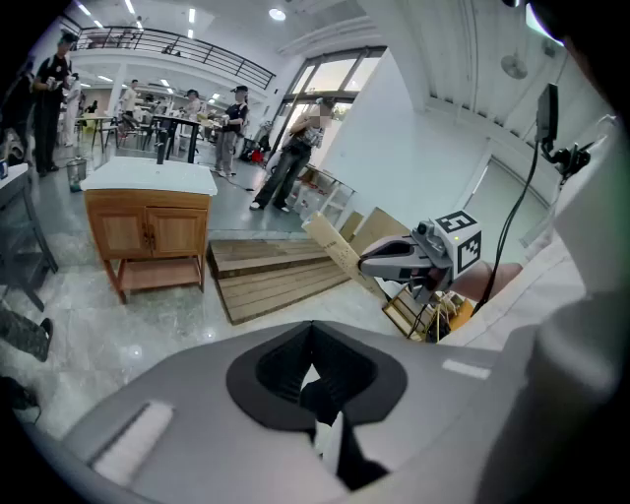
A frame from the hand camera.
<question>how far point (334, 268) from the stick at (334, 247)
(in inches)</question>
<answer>Roughly 68.0 in</answer>
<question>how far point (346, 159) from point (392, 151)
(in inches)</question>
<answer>Roughly 30.4 in</answer>
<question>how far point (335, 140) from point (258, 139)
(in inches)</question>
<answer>Roughly 105.0 in</answer>
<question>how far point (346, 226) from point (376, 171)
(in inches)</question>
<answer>Roughly 38.1 in</answer>
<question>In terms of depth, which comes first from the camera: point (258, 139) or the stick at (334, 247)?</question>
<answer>The stick at (334, 247)</answer>
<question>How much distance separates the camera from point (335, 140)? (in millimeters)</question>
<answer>Roughly 2359 mm</answer>
